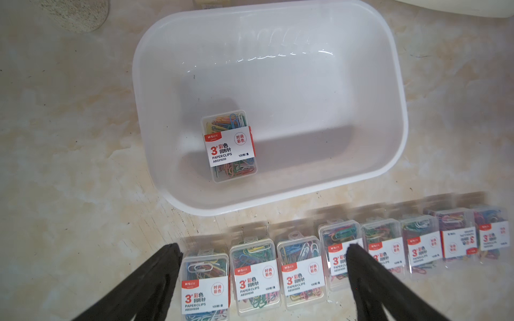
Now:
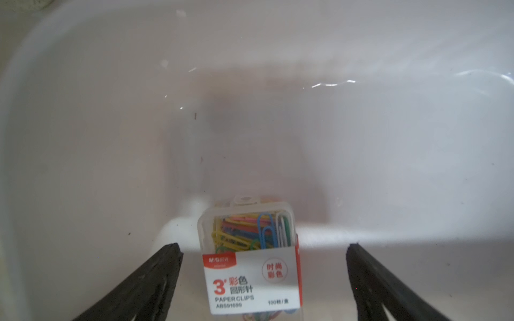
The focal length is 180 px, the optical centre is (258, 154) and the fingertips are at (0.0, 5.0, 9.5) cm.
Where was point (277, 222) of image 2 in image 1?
[239, 117]
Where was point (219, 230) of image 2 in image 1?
[211, 124]
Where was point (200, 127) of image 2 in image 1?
[197, 82]
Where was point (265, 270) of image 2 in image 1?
[236, 139]
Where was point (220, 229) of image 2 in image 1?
[212, 123]
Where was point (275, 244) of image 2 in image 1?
[239, 126]
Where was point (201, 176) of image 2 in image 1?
[198, 108]
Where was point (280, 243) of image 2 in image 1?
[241, 125]
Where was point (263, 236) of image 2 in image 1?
[233, 123]
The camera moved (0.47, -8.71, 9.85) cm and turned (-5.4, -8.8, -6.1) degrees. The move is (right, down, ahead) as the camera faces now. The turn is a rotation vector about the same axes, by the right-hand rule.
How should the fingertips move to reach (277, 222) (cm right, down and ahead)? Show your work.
Match in image 1: (239, 117)
Lens distortion: small
Corrected for the turn = (239, 117) rotated by (5.4, 8.8, 6.1) degrees = (272, 99)
Parallax in y = 99 − 222 = -123 px
Pixels from centre = 99 − 154 = -55 px
Depth = (focal length × move down − pixels from centre × move ahead) / parallax = (180 × (-8.71) − (-55) × 9.85) / (-123) = (-1567.8 − (-541.75)) / (-123) = -1026.05 / (-123) = 8.3 cm
Right of the camera ≈ 0.9 cm
Down from the camera ≈ 2.9 cm
Offset = (right, down, depth) − fingertips = (0.9, 2.9, 8.3) − (0.0, 5.0, 9.5) = (0.9, -2.1, -1.2) cm
Would closing now pinch that exact spot? no
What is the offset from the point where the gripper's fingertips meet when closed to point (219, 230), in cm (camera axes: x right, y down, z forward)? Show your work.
Match in image 1: (211, 124)
Lens distortion: small
Corrected for the turn = (211, 124) rotated by (5.4, 8.8, 6.1) degrees = (243, 104)
Parallax in y = 104 − 230 = -126 px
Pixels from centre = 104 − 154 = -50 px
Depth = (focal length × move down − pixels from centre × move ahead) / parallax = (180 × (-8.71) − (-50) × 9.85) / (-126) = (-1567.8 − (-492.5)) / (-126) = -1075.3 / (-126) = 8.5 cm
Right of the camera ≈ -1.8 cm
Down from the camera ≈ 3.4 cm
Offset = (right, down, depth) − fingertips = (-1.8, 3.4, 8.5) − (0.0, 5.0, 9.5) = (-1.8, -1.6, -1.0) cm
Would closing now pinch that exact spot? no
